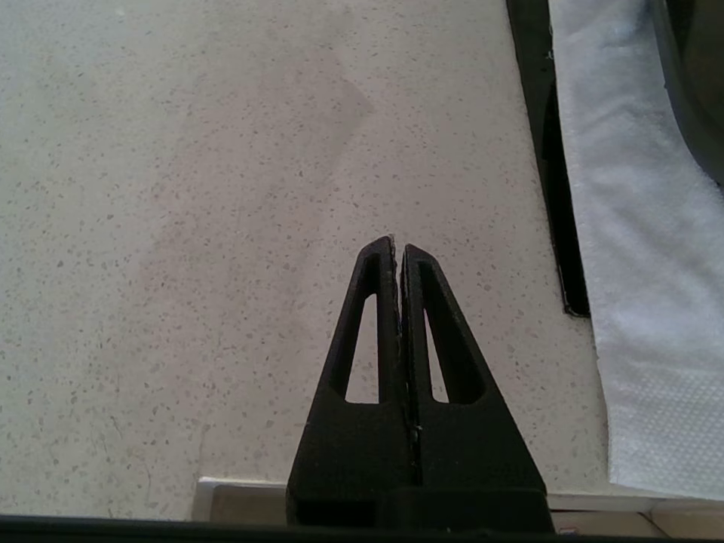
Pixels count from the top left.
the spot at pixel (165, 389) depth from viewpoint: 27.1 cm
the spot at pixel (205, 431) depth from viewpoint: 26.0 cm
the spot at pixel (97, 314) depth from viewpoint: 29.3 cm
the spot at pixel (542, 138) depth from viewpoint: 38.1 cm
